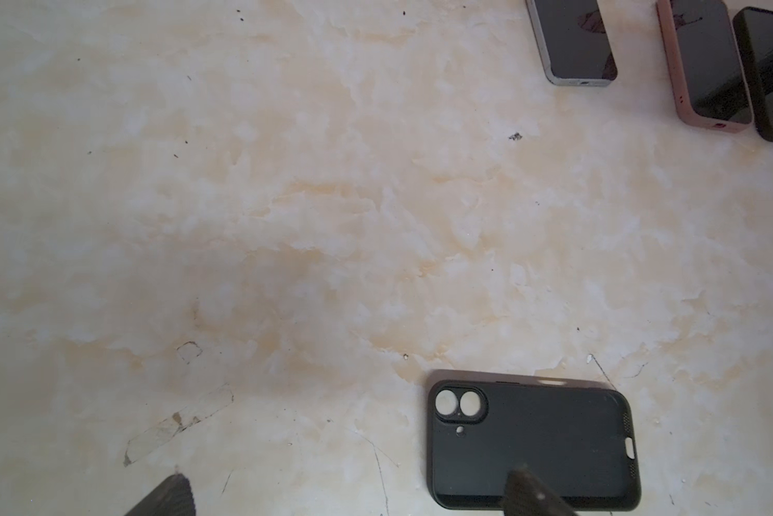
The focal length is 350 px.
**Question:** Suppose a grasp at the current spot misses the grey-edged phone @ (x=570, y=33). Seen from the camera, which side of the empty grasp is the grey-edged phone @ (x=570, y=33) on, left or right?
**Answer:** right

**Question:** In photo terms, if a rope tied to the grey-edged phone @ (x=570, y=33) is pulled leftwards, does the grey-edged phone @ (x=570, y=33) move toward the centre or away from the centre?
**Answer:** toward the centre

